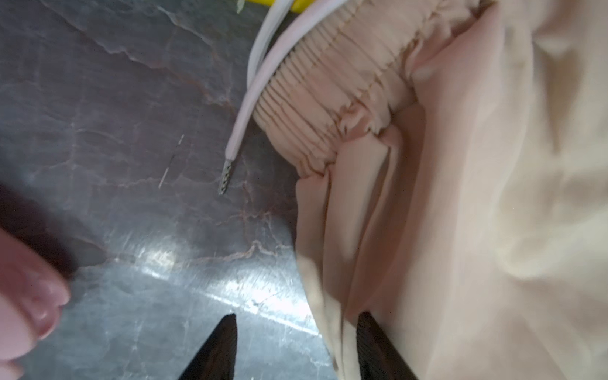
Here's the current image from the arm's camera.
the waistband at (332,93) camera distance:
94 millimeters.
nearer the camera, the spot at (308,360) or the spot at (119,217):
The spot at (119,217).
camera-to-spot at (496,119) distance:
100 millimeters.
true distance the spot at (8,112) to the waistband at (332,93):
128 millimeters.
